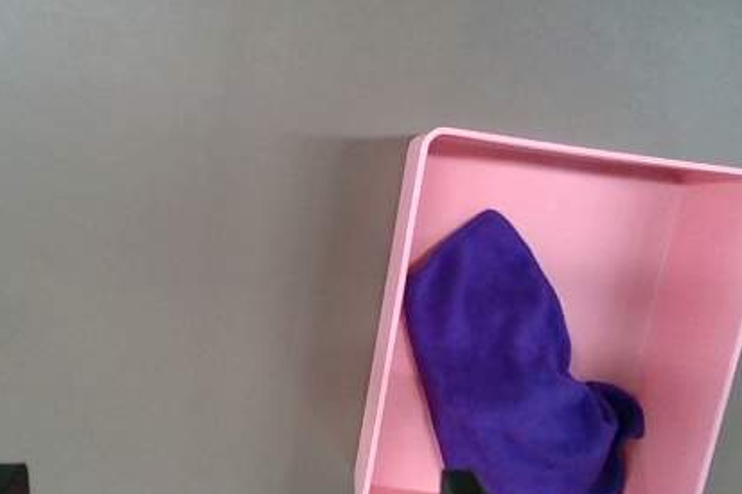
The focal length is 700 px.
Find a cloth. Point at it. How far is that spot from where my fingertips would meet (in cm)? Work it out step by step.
Where the fingertips would meet: at (242, 484), depth ≈ 16.4 cm
Cloth: at (541, 433), depth ≈ 55.6 cm
Ahead = object depth − fingertip depth = 55.6 − 16.4 = 39.2 cm
Right of the fingertips ≈ 21.4 cm
Down from the fingertips ≈ 10.3 cm
Straight-line distance = √(ahead² + right² + down²) = √(39.2² + 21.4² + 10.3²) = 45.8 cm
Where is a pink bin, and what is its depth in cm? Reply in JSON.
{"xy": [649, 247], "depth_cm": 56.2}
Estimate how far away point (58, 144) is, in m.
0.54
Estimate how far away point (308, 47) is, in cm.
53.0
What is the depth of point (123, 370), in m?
0.58
